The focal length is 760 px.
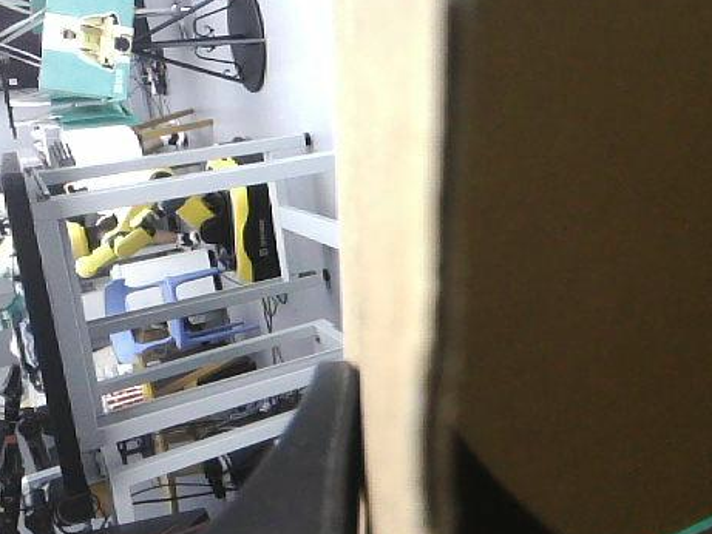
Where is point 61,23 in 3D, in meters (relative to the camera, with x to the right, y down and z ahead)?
(-1.072, -0.887, 2.754)

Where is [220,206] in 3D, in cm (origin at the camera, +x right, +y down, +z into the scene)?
(-61.6, -27.8, 345.4)

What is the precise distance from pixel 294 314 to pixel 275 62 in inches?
42.89

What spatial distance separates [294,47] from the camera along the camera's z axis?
269.0 cm

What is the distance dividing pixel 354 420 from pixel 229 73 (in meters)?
3.420

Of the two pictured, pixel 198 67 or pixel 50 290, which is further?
pixel 198 67

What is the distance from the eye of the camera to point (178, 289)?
3967 millimetres

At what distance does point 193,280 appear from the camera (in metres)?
3.971

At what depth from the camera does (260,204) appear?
10.464 feet

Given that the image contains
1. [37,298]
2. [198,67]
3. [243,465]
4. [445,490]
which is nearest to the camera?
[445,490]

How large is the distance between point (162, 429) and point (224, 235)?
160.0 cm

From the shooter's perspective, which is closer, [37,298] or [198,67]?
[37,298]

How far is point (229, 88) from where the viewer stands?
3.410 meters

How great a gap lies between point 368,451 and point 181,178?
173.7 centimetres

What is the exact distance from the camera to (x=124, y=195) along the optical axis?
5.610 feet

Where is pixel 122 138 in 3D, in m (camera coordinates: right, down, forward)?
(-1.016, -0.564, 3.319)

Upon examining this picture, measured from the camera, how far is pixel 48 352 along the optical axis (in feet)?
5.553

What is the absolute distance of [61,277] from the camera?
1.690 m

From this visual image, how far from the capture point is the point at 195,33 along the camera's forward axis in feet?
11.646

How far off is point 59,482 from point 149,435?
265 mm

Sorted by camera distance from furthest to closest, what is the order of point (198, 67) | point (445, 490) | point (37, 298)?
point (198, 67) → point (37, 298) → point (445, 490)

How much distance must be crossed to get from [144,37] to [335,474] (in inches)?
136.33
